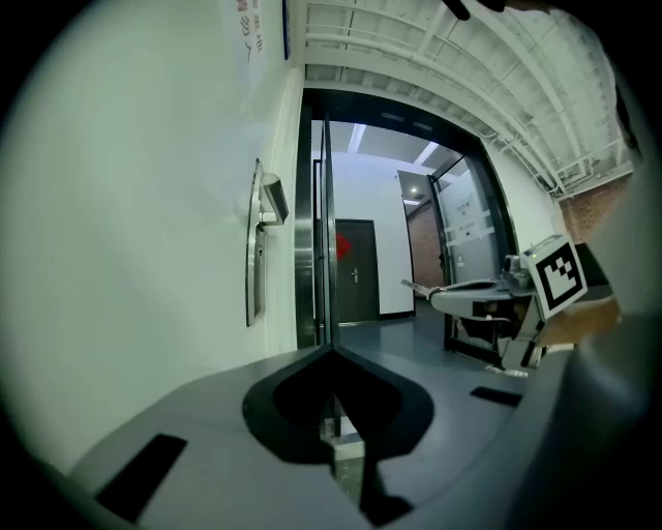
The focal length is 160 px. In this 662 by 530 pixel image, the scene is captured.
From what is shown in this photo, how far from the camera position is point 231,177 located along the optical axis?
18.7 centimetres

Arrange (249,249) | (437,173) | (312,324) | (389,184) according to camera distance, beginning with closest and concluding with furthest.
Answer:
1. (249,249)
2. (312,324)
3. (437,173)
4. (389,184)

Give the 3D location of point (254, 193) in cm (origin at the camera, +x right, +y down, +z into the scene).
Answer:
(-14.6, -14.2, 27.2)

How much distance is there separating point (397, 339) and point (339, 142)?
15.015ft

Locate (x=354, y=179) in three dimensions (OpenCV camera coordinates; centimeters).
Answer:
(62.1, -219.8, 366.6)

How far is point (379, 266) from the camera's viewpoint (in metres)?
3.431

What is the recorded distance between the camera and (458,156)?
49.46 inches

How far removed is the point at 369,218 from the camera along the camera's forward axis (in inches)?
140.34

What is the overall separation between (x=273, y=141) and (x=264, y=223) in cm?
29.2

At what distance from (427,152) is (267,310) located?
530.6cm

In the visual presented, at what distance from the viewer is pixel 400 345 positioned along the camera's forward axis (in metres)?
1.883

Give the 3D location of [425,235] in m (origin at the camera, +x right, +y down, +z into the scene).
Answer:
(2.544, -0.802, 3.739)

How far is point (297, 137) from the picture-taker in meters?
0.504

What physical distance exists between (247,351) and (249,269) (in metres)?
0.139

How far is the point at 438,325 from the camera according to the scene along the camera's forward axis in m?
2.401

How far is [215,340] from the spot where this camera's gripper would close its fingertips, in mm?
149

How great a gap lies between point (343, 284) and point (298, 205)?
2.777m

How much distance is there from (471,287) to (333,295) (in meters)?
0.562

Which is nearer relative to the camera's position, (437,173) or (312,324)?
(312,324)

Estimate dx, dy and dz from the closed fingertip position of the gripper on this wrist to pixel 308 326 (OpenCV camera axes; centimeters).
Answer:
(-9.4, 19.6, 50.1)

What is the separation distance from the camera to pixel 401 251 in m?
3.539

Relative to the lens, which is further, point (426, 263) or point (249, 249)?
point (426, 263)

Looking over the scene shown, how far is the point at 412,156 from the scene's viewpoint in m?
3.666

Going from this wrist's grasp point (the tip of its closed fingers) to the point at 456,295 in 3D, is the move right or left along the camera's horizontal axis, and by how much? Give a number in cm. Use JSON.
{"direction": "right", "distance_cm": 14.7}

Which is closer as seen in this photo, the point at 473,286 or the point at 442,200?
the point at 473,286

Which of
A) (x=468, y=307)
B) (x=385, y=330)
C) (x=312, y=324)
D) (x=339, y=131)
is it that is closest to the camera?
(x=468, y=307)

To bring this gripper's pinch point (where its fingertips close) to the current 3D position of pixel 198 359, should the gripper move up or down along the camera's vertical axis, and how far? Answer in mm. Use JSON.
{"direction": "down", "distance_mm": 38}
